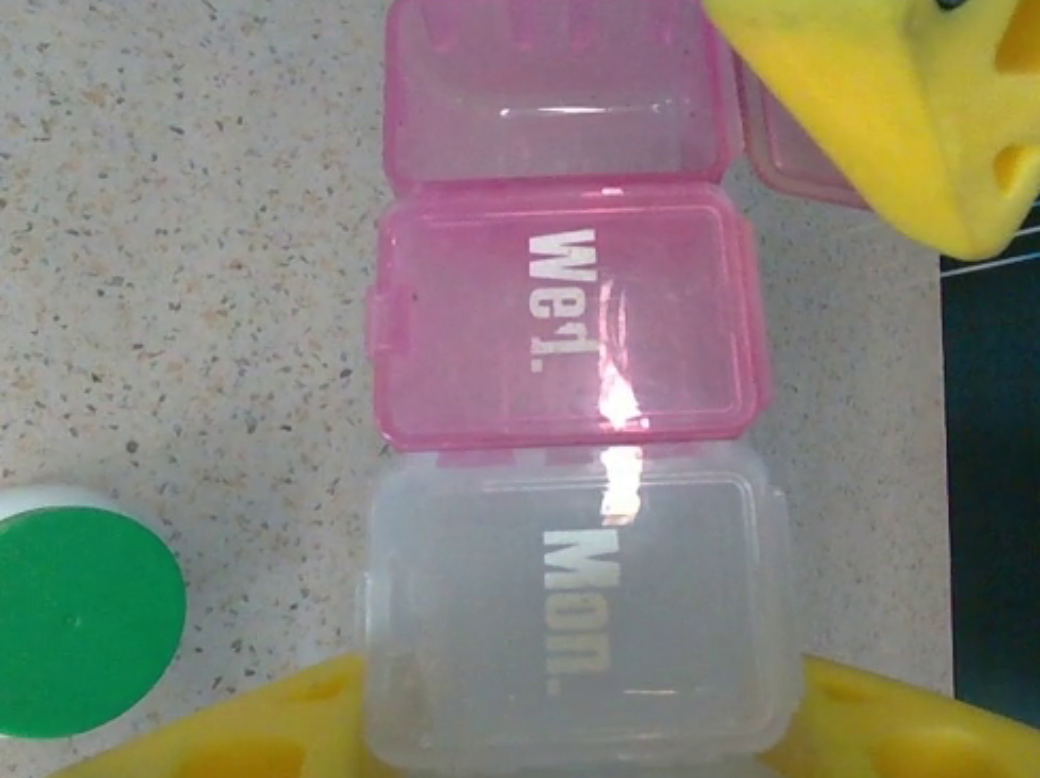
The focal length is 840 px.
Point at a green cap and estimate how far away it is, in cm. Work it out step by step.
Position in the image: (54, 615)
Edge pixels: (35, 511), (72, 733)
Size in the image = sqrt((72 - 35)^2 + (733 - 511)^2) = 225 px
Actual size ≈ 3.9 cm
Distance from the camera = focal length * actual size / size in the image = 840 * 3.9 / 225 = 14.6 cm
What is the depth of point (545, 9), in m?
0.094
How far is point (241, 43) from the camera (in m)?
0.289
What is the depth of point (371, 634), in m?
0.075
